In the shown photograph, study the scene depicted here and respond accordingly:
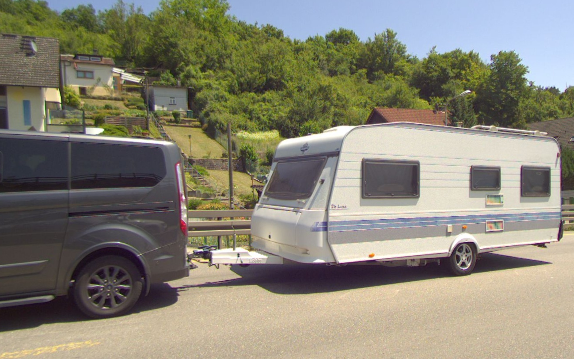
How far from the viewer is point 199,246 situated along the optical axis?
5.53 m

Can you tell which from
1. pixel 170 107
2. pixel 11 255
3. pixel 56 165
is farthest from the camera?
pixel 170 107

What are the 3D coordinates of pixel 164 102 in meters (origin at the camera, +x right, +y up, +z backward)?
(-15.66, 9.49, -56.92)

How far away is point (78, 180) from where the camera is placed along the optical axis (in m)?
4.77

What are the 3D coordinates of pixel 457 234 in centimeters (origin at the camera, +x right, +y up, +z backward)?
(289, -91, -723)

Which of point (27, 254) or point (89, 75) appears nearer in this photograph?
point (27, 254)

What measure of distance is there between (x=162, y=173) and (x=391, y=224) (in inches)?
134

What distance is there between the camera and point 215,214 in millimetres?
5477

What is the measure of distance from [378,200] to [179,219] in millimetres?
2899

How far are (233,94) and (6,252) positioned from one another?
53.7m

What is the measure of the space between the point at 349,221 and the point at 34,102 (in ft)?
98.5

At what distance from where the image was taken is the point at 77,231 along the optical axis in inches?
185

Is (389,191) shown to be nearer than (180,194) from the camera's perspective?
No

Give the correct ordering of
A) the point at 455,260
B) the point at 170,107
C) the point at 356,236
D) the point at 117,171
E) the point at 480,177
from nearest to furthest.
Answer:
1. the point at 117,171
2. the point at 356,236
3. the point at 480,177
4. the point at 455,260
5. the point at 170,107

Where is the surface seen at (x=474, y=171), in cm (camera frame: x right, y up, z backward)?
(326, 14, -741)

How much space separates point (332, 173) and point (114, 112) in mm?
41726

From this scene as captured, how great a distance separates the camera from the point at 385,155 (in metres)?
6.51

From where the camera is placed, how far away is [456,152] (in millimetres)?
7190

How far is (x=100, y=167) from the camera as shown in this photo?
15.6ft

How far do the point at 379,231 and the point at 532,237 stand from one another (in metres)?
3.78

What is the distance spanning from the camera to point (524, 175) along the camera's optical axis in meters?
8.01

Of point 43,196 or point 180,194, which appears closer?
point 43,196

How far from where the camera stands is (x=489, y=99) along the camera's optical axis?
76.0 meters
